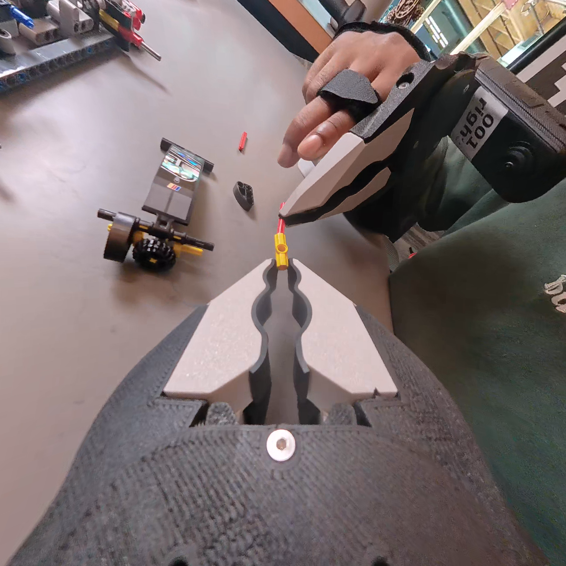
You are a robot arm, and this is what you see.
For the table located at (76, 306) versus pixel (176, 363), closer to the camera is pixel (176, 363).
For the yellow connector located at (281, 250) versus the loose red pin located at (242, 141), closer to the camera is the yellow connector.
For the black panel subassembly located at (159, 211) versus the small black beam located at (244, 191), closer to the camera is the black panel subassembly.
For pixel (86, 161) versus pixel (228, 184), closer to the camera is pixel (86, 161).
In this image, the depth of pixel (195, 263) is roughly 0.157 meters.
From where the picture was taken, pixel (564, 559) is about 0.143 meters away.
